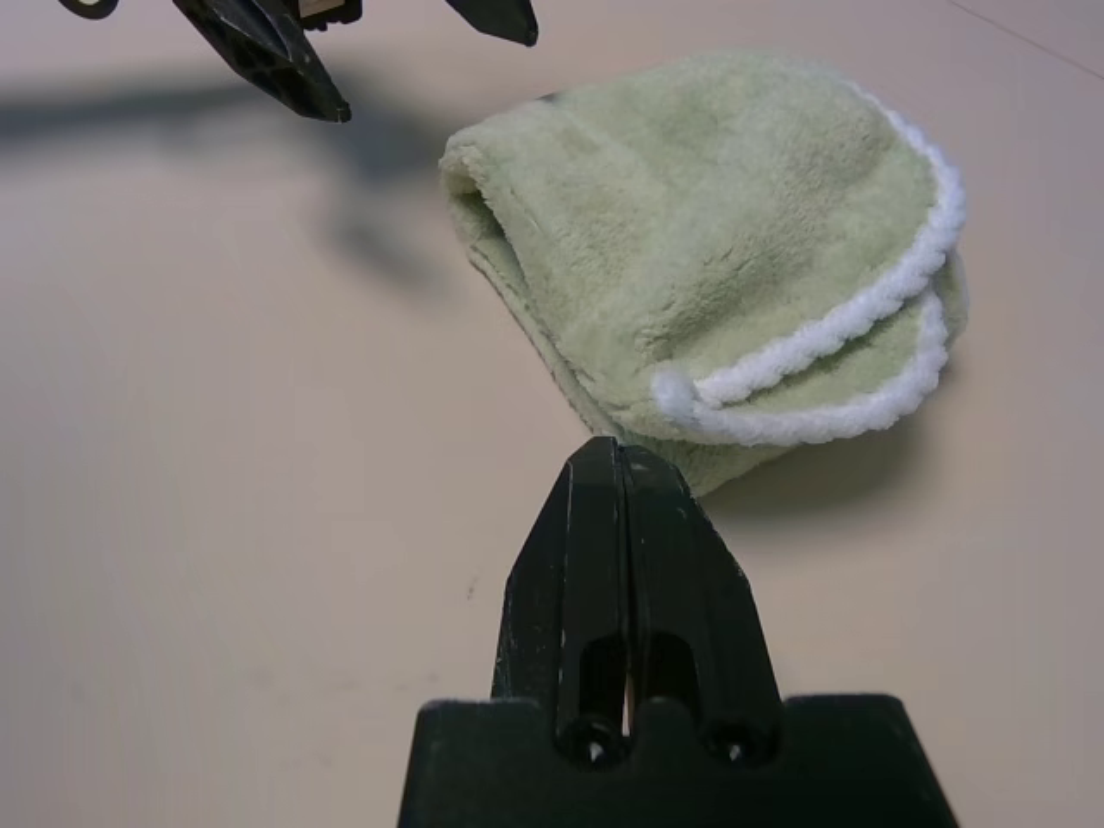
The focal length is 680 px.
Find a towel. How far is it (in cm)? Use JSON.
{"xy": [715, 237], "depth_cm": 18.6}
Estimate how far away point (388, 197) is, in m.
0.272
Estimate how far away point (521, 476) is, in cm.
19.7
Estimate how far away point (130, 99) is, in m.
0.311
